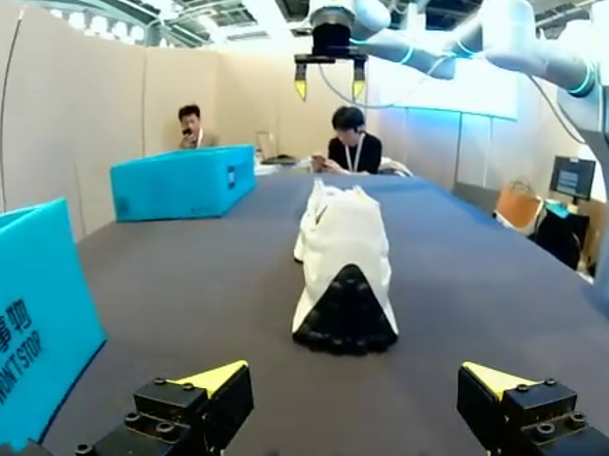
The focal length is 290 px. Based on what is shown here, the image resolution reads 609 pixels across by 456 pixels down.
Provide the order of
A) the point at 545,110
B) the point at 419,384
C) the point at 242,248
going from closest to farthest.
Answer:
1. the point at 419,384
2. the point at 242,248
3. the point at 545,110

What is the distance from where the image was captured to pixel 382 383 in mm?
188

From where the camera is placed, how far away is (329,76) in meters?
2.376

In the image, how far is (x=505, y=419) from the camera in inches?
1.97

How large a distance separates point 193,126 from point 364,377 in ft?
8.258

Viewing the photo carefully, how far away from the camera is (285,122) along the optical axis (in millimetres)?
2541

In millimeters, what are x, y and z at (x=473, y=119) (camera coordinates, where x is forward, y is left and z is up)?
(1899, -1265, 884)

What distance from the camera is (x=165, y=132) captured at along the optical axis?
240.7 cm

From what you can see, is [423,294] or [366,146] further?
[366,146]

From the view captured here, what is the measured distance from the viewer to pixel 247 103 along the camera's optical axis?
2.586m

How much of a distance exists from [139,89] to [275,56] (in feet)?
4.132

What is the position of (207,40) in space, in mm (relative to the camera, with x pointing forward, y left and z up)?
(4263, 1865, 3321)

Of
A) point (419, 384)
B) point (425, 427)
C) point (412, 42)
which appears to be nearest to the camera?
point (425, 427)

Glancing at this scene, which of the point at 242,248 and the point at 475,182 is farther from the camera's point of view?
the point at 475,182

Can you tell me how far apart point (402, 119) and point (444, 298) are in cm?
224.0

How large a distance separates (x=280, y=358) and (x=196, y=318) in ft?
0.353

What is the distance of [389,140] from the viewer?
229.7cm

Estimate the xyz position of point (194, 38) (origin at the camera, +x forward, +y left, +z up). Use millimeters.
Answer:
(4200, 2106, 3393)

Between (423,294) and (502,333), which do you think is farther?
(423,294)

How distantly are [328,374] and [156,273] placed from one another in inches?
11.32

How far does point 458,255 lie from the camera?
0.403m

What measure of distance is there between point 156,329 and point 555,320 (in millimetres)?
428

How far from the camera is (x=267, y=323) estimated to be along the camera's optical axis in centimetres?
26.7
